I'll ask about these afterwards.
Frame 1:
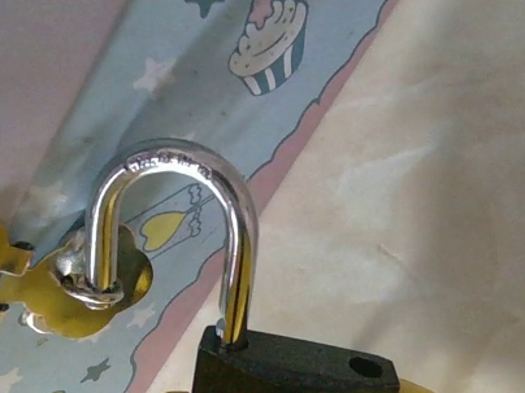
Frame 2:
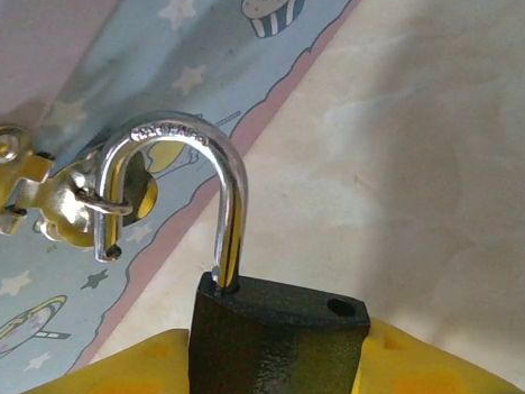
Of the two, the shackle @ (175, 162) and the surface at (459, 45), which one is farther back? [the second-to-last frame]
the surface at (459, 45)
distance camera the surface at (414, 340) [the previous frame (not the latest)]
98 mm
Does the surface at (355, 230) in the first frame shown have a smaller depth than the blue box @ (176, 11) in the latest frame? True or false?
false
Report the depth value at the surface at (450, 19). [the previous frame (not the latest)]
101 mm
